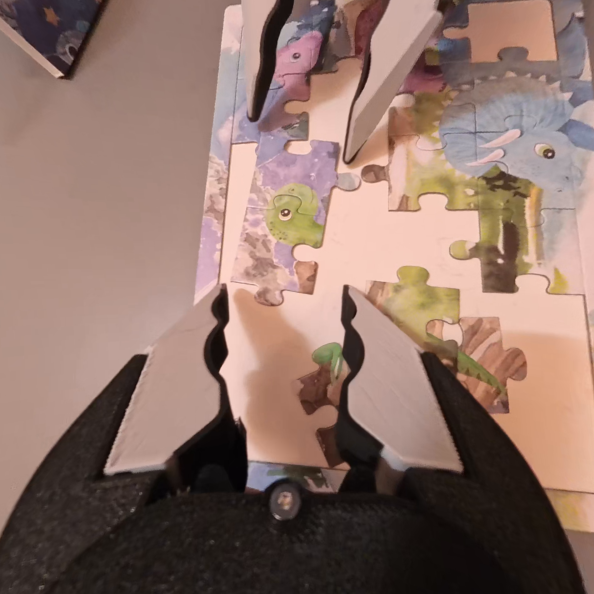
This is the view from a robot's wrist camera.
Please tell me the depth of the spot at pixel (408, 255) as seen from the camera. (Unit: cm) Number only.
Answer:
16.0
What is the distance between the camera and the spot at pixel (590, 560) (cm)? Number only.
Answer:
12.1
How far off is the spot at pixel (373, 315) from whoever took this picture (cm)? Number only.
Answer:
10.9
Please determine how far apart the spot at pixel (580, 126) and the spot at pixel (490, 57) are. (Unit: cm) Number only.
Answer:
6.5
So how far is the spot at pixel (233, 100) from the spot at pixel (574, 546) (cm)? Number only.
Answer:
29.3
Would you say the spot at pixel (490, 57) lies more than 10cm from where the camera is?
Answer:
Yes.
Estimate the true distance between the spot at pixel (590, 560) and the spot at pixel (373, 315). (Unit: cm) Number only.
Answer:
14.6
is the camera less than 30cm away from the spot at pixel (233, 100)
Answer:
Yes.
